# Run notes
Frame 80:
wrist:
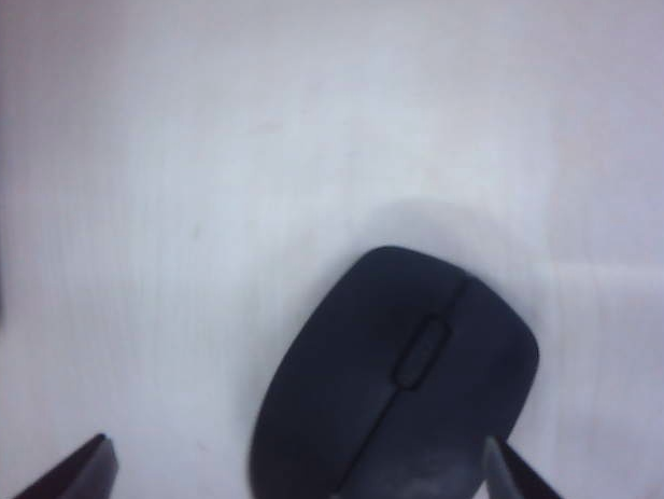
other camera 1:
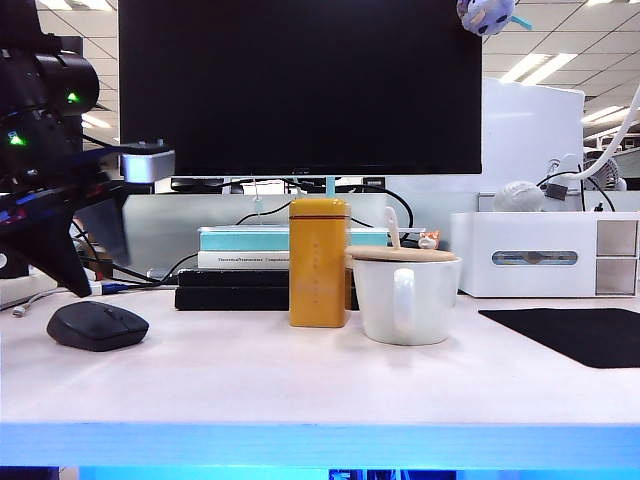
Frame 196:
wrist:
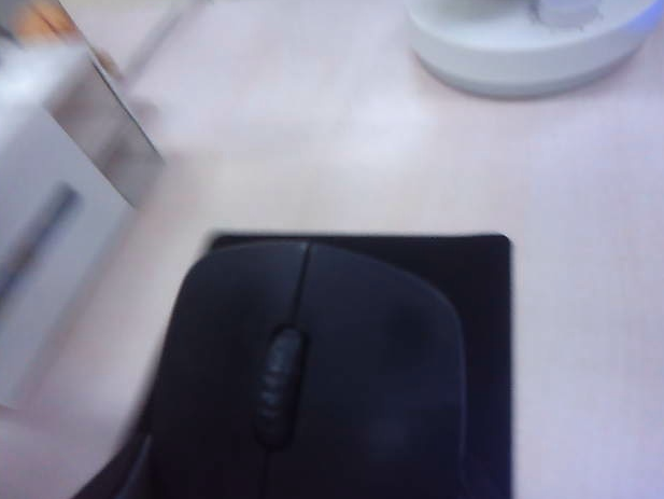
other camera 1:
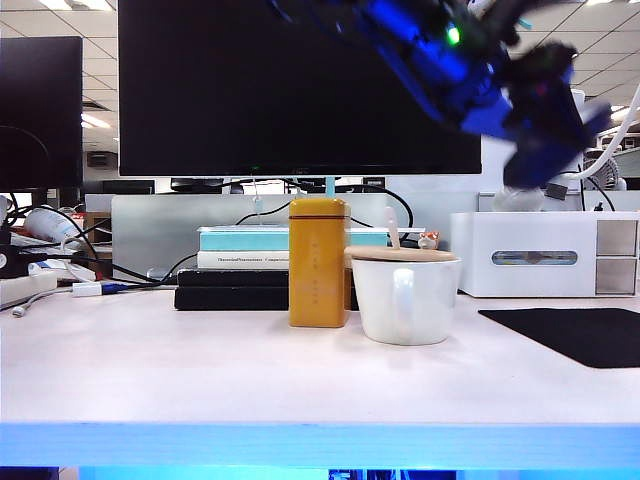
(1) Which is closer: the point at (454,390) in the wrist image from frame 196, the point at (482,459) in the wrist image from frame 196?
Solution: the point at (454,390) in the wrist image from frame 196
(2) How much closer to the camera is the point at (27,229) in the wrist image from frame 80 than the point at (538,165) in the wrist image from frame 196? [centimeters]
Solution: 14.9 cm
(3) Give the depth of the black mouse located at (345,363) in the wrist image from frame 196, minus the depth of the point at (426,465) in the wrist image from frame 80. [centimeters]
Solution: -4.4 cm
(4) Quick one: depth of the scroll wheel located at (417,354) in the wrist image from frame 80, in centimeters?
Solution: roughly 12.0 cm
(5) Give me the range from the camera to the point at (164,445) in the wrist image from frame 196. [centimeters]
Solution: roughly 8.2 cm
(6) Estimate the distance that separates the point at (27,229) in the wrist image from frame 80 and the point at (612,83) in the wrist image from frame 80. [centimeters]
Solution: roughly 19.9 cm
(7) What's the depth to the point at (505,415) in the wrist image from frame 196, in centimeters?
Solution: roughly 24.7 cm
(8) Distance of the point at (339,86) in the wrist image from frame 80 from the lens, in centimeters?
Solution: roughly 15.0 cm
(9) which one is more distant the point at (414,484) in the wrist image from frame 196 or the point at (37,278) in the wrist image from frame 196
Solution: the point at (37,278) in the wrist image from frame 196
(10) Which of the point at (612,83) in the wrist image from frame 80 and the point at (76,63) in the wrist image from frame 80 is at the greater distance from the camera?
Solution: the point at (76,63) in the wrist image from frame 80
